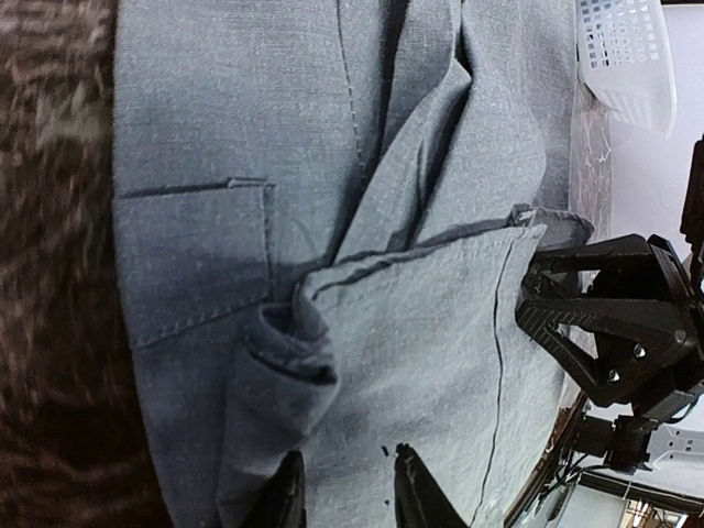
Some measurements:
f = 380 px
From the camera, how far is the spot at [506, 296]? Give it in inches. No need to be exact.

6 inches from the camera.

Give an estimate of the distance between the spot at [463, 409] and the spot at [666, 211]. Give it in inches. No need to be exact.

About 26 inches, straight-line.

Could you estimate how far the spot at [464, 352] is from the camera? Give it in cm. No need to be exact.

14 centimeters or so.

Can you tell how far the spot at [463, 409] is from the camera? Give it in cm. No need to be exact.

The depth is 15 centimeters.

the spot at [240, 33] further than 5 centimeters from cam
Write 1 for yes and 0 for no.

1

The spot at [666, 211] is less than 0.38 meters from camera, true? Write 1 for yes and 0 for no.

0

